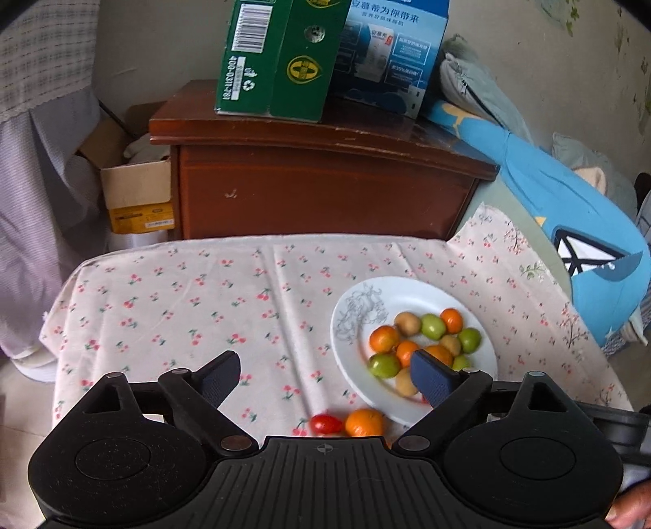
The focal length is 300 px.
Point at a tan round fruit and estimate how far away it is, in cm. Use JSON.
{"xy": [407, 322], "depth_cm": 32.2}
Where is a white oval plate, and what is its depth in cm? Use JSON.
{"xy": [371, 304], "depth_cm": 35.5}
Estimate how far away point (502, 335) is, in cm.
37.8
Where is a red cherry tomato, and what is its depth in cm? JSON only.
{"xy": [322, 423], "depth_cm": 23.3}
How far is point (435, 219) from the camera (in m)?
0.48
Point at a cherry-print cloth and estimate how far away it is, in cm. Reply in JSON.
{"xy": [141, 313], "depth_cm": 28.0}
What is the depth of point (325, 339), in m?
0.31
